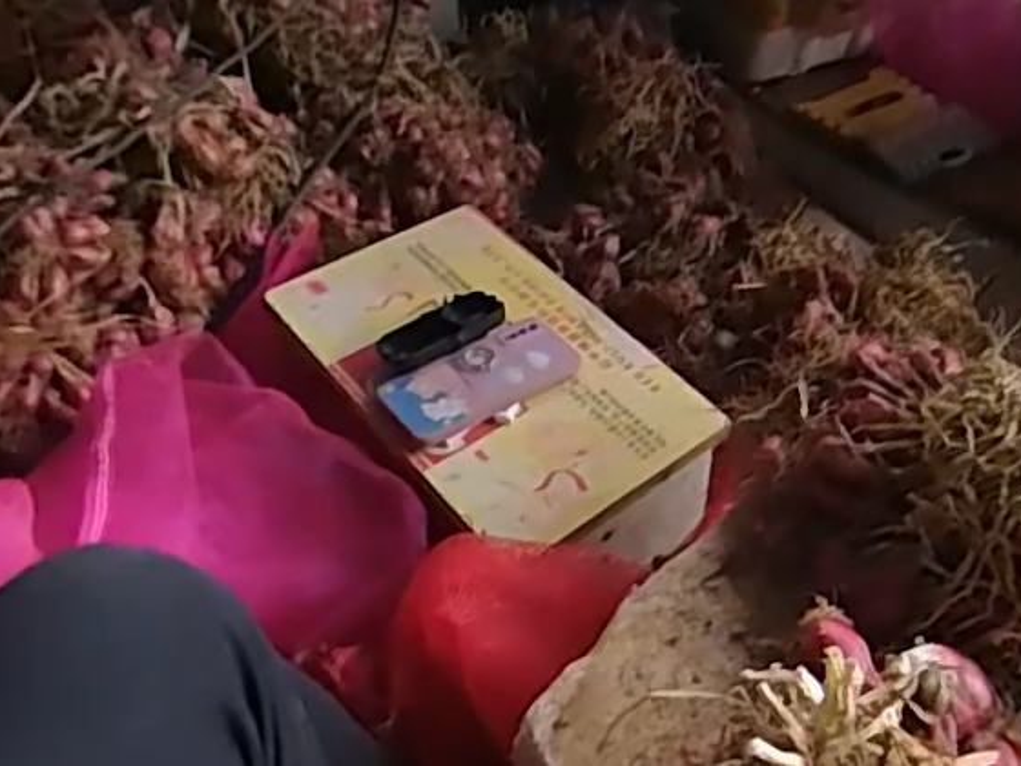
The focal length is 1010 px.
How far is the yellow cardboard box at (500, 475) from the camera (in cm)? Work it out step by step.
Endpoints: (337, 259), (680, 546)
Actual span ≈ 40.9 cm
Span in the image = √((680 - 337)² + (546 - 259)²) = 447 px
Distance = focal length · actual span / span in the image = 1010 · 40.9 / 447 = 92.4 cm
